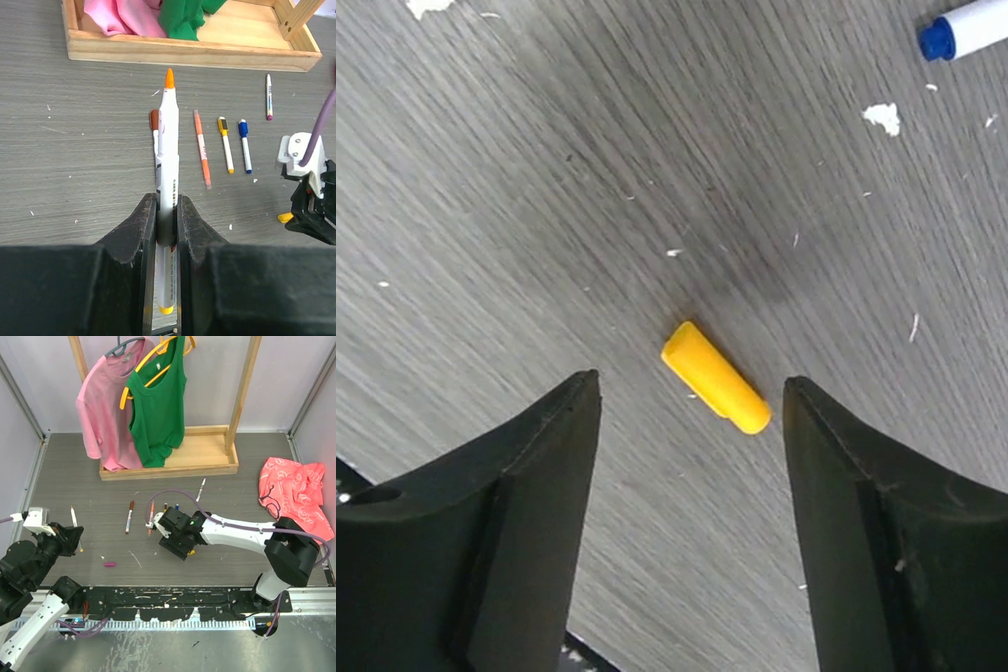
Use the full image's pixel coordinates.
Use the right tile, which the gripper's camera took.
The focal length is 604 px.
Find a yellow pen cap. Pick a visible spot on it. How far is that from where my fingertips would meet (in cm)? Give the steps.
Where the fingertips would meet: pixel (689, 383), depth ≈ 14.9 cm
Yellow pen cap: pixel (718, 378), depth ≈ 17.5 cm
Forward = object depth − fingertip depth = 17.5 − 14.9 = 2.6 cm
Right of the fingertips ≈ 0.8 cm
Down from the fingertips ≈ 0.2 cm
Distance = √(forward² + right² + down²) = √(2.6² + 0.8² + 0.2²) = 2.7 cm
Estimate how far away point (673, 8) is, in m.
0.131
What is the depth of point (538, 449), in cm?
9.3
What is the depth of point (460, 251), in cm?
15.7
